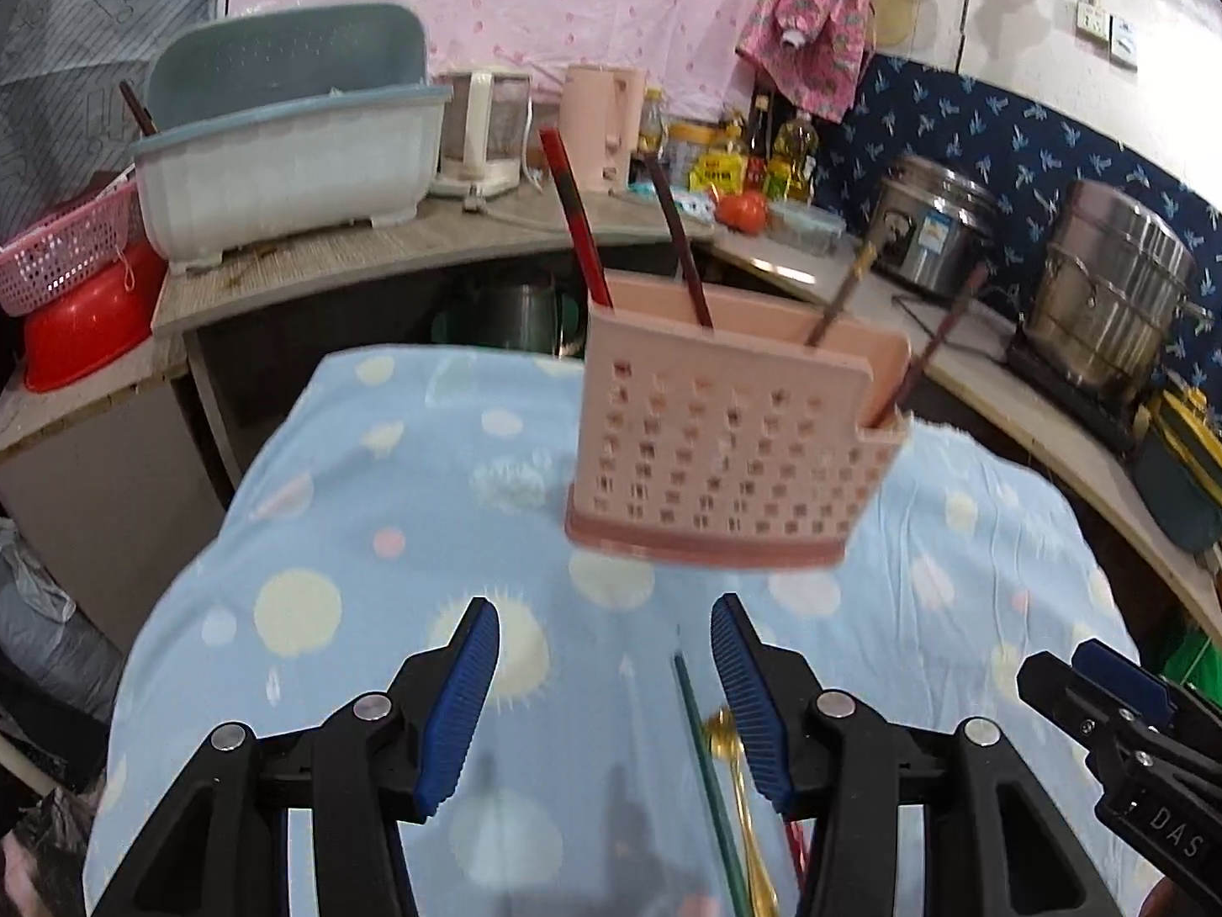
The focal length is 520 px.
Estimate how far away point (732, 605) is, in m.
0.113
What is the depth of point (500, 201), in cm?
71.7
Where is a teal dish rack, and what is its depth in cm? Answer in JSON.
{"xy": [289, 151], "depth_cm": 41.0}
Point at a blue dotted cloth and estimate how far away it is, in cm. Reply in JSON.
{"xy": [399, 529], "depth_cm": 29.3}
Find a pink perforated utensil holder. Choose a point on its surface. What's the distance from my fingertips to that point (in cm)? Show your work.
Where the fingertips would meet: at (601, 606), depth ≈ 13.1 cm
Pink perforated utensil holder: at (727, 445), depth ≈ 25.8 cm
Forward = object depth - fingertip depth = 25.8 - 13.1 = 12.7 cm
Right of the fingertips ≈ 6.4 cm
Down from the fingertips ≈ -4.8 cm
Straight-line distance = √(forward² + right² + down²) = √(12.7² + 6.4² + (-4.8)²) = 15.0 cm
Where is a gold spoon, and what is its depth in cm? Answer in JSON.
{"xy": [741, 808], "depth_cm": 19.8}
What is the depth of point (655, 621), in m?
0.273
